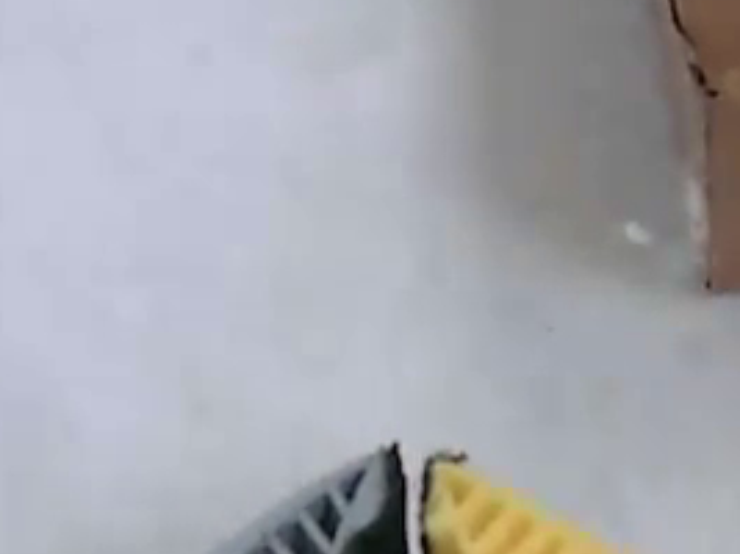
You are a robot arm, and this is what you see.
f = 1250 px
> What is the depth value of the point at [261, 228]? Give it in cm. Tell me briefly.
21.8 centimeters.
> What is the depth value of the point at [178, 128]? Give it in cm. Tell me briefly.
23.2 centimeters.
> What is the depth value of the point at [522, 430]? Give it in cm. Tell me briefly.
18.8 centimeters.
